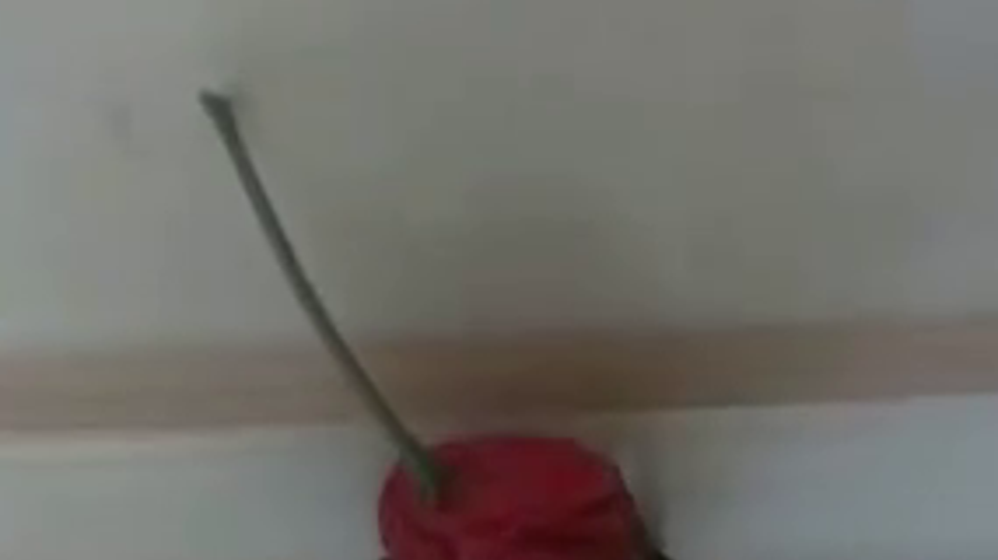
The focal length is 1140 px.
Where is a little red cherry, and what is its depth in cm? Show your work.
Position in the image: (506, 547)
Edges: (386, 549), (642, 549)
Span in the image = 642 - 386 = 256 px
Actual span ≈ 2.1 cm
Depth = focal length · actual span / span in the image = 1140 · 2.1 / 256 = 9.4 cm
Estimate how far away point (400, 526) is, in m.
0.091
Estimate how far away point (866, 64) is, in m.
0.077
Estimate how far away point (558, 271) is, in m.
0.087
